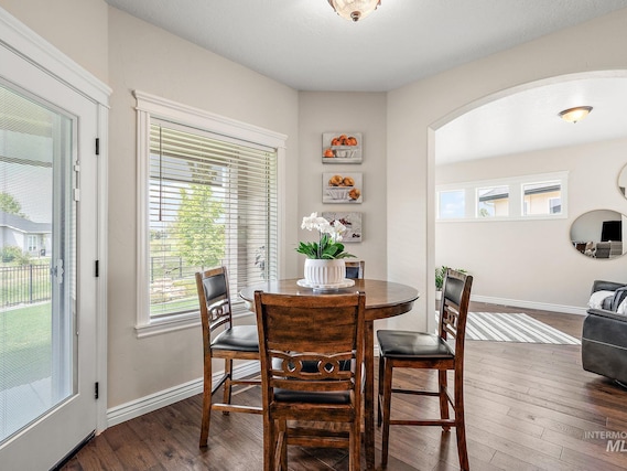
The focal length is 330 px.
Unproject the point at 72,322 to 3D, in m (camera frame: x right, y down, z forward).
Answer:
(-1.35, 0.49, 1.84)

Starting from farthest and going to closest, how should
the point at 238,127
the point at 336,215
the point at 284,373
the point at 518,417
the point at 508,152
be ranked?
the point at 508,152 → the point at 336,215 → the point at 238,127 → the point at 518,417 → the point at 284,373

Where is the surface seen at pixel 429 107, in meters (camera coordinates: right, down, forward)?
(1.09, -1.21, 3.12)

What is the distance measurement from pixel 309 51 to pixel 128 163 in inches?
63.8

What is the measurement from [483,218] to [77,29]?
20.7ft

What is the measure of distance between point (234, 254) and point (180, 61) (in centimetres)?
156

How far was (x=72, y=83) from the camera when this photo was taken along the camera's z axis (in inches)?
70.0

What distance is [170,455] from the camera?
5.97 feet

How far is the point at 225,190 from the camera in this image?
2810mm

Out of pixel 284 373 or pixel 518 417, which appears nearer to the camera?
pixel 284 373

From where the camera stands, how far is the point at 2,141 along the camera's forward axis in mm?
1449

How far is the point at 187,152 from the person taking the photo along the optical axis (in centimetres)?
256

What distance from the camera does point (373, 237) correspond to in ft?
11.2

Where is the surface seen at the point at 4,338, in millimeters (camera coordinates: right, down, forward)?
(-1370, 455, 1456)

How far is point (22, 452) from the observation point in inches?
58.4

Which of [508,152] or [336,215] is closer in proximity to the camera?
[336,215]

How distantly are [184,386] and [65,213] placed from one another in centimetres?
147

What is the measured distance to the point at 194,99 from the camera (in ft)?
8.34

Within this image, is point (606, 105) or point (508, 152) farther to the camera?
point (508, 152)

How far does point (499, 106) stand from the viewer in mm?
3700

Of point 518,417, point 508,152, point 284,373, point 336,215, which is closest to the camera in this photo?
point 284,373

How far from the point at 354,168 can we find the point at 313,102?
80 centimetres

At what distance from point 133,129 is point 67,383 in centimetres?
159
